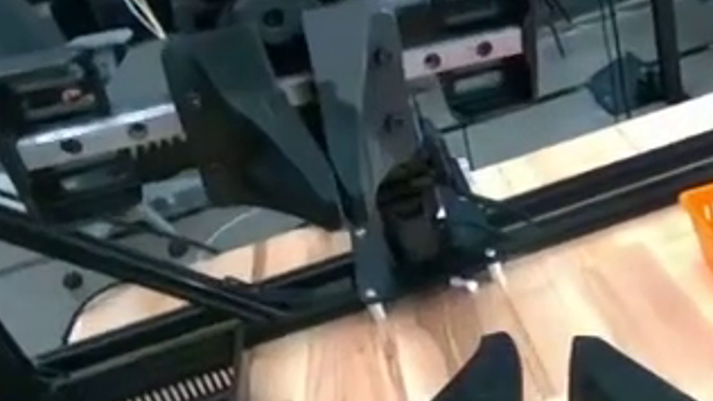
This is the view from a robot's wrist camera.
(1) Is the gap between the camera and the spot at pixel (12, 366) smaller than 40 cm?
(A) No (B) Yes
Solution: (A) No
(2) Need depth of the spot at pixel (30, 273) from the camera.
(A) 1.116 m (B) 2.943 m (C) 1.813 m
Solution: (B) 2.943 m
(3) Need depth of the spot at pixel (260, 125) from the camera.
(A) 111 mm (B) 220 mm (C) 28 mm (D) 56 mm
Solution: (B) 220 mm
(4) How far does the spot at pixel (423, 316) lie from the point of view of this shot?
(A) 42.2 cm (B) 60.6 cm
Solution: (B) 60.6 cm
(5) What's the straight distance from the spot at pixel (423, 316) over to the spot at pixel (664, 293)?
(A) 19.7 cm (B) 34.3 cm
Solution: (A) 19.7 cm
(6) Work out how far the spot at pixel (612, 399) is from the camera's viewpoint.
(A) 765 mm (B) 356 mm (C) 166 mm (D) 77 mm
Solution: (D) 77 mm
